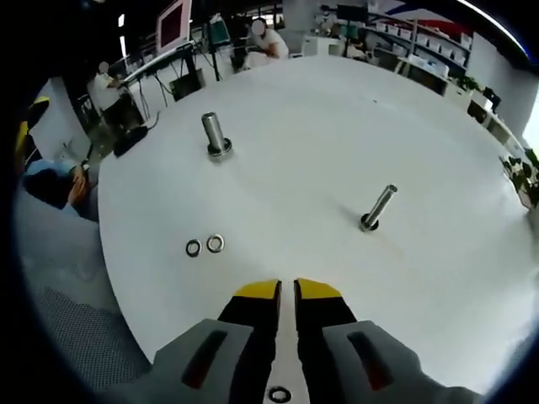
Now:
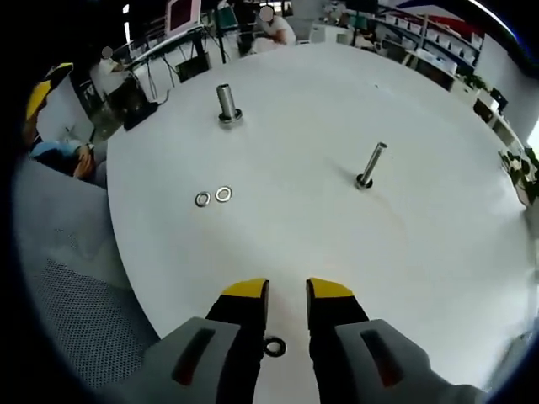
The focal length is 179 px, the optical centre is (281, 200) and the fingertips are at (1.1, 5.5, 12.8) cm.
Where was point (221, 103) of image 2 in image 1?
[208, 134]
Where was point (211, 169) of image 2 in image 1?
[201, 212]
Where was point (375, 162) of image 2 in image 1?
[383, 205]
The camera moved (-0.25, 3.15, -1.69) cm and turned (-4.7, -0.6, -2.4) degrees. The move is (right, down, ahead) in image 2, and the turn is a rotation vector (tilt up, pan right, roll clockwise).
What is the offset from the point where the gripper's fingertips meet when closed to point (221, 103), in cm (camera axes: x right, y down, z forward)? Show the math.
Same point in image 1: (208, 134)
Lens distortion: too large to triangulate
Depth ≈ 20.8 cm
Right of the camera ≈ -8.2 cm
Down from the camera ≈ -13.3 cm
Offset = (right, down, depth) − fingertips = (-8.2, -13.3, 20.8) − (1.1, 5.5, 12.8) = (-9.3, -18.8, 8.0) cm
Between the fingers? no
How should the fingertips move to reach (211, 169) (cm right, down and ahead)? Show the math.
Same point in image 1: (201, 212)
Lens distortion: too large to triangulate
Depth ≈ 20.3 cm
Right of the camera ≈ -8.5 cm
Down from the camera ≈ -3.8 cm
Offset = (right, down, depth) − fingertips = (-8.5, -3.8, 20.3) − (1.1, 5.5, 12.8) = (-9.6, -9.3, 7.5) cm
Between the fingers? no
